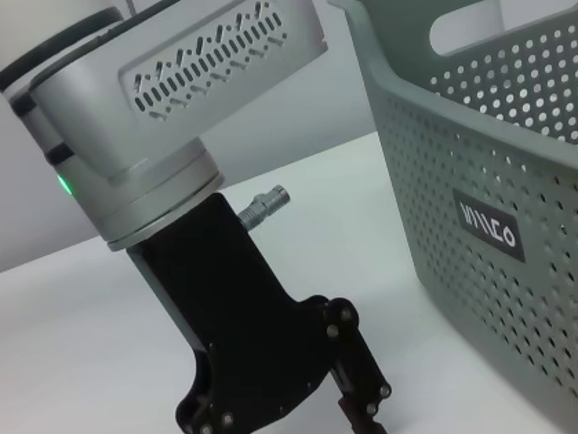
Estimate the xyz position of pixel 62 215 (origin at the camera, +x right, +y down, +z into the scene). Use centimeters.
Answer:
(-22.0, -0.2, 81.6)

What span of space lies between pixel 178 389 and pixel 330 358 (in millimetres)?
177

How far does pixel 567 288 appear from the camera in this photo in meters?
0.331

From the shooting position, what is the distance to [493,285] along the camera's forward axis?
39.9cm

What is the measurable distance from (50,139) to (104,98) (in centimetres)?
4.3

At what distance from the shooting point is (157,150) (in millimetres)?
316

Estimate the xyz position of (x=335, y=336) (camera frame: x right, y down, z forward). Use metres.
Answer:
(0.021, 0.054, 0.377)

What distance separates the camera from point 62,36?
335mm

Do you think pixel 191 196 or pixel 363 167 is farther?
pixel 363 167

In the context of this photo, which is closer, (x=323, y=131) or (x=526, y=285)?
(x=526, y=285)

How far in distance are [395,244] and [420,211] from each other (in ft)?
0.474

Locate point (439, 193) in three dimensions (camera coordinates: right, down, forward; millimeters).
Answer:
(76, -12, 421)

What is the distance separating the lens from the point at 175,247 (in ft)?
1.112

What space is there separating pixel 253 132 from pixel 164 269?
523 millimetres

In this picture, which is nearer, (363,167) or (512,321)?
(512,321)

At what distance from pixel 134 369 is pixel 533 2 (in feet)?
1.798

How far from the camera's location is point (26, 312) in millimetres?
680

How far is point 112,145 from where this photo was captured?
31.0 centimetres

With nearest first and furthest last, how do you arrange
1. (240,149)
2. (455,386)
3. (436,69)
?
(455,386) → (436,69) → (240,149)

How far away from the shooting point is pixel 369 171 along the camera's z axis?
745mm

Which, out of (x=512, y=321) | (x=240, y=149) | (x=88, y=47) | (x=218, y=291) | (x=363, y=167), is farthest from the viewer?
(x=240, y=149)

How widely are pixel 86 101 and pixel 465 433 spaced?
0.247 meters

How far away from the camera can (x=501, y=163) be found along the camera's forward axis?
1.103 feet
